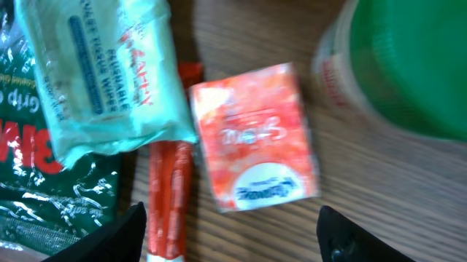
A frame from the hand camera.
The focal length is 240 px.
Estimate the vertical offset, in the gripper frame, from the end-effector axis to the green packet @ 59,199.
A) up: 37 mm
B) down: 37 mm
B)
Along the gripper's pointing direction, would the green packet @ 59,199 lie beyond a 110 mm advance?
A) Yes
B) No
B)
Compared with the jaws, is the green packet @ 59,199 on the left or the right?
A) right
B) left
B)
